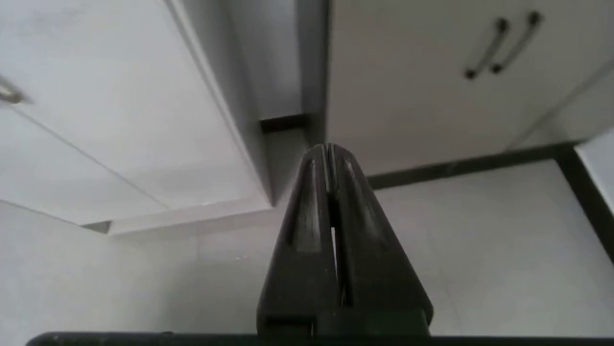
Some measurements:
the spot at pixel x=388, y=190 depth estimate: 114.9 cm
